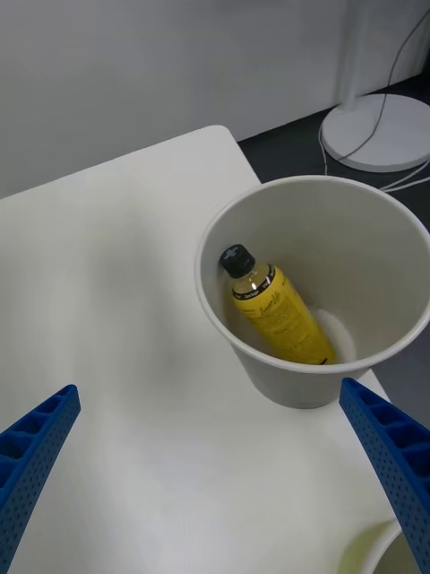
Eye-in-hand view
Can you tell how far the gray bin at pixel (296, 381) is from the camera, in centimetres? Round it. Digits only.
30
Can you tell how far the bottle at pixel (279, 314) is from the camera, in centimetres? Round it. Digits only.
38
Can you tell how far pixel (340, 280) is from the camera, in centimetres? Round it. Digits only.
46
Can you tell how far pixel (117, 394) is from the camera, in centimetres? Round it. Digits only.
52
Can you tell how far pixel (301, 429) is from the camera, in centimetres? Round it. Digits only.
45
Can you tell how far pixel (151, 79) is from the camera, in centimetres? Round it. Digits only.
153
